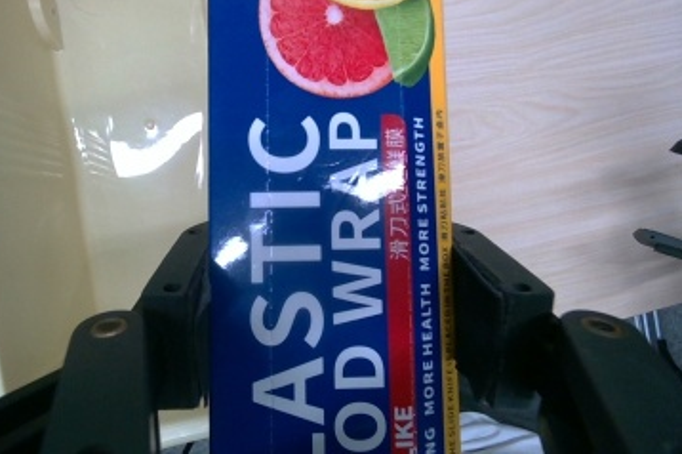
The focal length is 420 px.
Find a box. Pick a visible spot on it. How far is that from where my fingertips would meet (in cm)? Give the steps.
Where the fingertips would meet: pixel (321, 252), depth ≈ 11.4 cm
Box: pixel (334, 372), depth ≈ 8.3 cm
Forward = object depth - fingertip depth = 8.3 - 11.4 = -3.1 cm
Right of the fingertips ≈ 0.0 cm
Down from the fingertips ≈ 2.2 cm
Straight-line distance = √(forward² + right² + down²) = √((-3.1)² + 0.0² + 2.2²) = 3.8 cm
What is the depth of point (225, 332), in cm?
8.3
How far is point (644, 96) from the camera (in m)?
0.46
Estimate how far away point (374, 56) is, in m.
0.09
